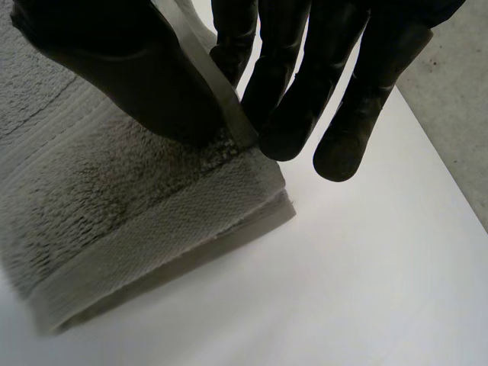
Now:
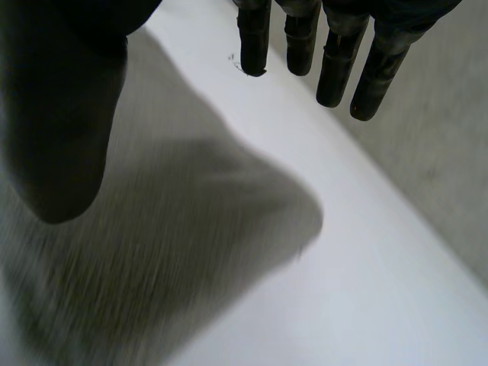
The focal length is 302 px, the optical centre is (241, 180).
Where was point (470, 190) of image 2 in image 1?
[467, 82]
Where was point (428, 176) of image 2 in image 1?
[428, 67]
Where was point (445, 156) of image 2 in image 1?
[450, 44]
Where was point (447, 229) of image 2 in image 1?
[436, 124]
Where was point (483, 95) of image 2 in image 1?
out of view
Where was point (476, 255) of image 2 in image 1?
[458, 151]
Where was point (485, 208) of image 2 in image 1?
[478, 102]
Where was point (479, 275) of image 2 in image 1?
[455, 171]
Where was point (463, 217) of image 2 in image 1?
[453, 112]
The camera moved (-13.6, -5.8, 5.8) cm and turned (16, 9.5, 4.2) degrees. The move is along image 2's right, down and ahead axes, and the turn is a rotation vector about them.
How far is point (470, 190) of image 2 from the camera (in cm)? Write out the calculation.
Match in image 1: (467, 82)
Lens distortion: small
Corrected for the turn = (467, 82) rotated by (-16, -9.5, -4.2) degrees = (384, 162)
Shift in x = 384 - 470 = -86 px
Pixels from centre = 384 - 241 = 143 px
Depth = (focal length * move right - pixels from centre * move ahead) / shift = (302 * (-13.6) - 143 * 5.8) / (-86) = (-4107.2 - 829.4) / (-86) = -4936.6 / (-86) = 57.4 cm
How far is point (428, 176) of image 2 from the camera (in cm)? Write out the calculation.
Match in image 1: (428, 67)
Lens distortion: small
Corrected for the turn = (428, 67) rotated by (-16, -9.5, -4.2) degrees = (351, 152)
Shift in x = 351 - 428 = -77 px
Pixels from centre = 351 - 241 = 110 px
Depth = (focal length * move right - pixels from centre * move ahead) / shift = (302 * (-13.6) - 110 * 5.8) / (-77) = (-4107.2 - 638) / (-77) = -4745.2 / (-77) = 61.6 cm
